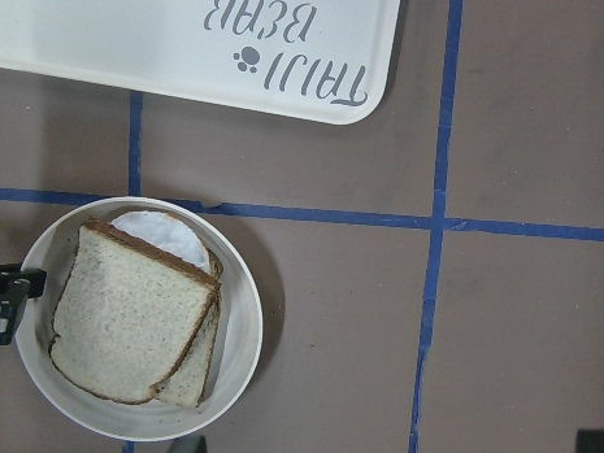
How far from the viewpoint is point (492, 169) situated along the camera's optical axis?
0.47 m

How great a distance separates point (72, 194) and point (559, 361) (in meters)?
0.42

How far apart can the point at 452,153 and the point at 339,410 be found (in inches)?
9.16

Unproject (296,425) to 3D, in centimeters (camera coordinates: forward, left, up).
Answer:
(51.4, 0.4, -16.9)

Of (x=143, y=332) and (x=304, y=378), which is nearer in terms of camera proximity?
(x=143, y=332)

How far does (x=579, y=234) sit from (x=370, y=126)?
0.19 m

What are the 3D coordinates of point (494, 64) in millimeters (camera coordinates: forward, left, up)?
(455, -147, 125)

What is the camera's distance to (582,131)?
1.491ft

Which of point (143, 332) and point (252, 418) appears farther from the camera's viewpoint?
point (252, 418)

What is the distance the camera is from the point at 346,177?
479 mm

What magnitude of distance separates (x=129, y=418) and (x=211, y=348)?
95 millimetres

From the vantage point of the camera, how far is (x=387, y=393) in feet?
1.64

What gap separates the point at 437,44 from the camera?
45.7 cm

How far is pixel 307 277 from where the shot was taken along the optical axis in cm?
49.5

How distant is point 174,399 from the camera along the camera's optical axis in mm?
501

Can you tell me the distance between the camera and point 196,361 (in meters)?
0.50

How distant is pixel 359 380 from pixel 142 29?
13.02 inches

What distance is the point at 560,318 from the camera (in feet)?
1.56

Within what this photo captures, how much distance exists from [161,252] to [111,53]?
0.16m

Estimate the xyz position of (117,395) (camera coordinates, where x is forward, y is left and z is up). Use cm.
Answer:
(49.7, 14.8, -13.6)
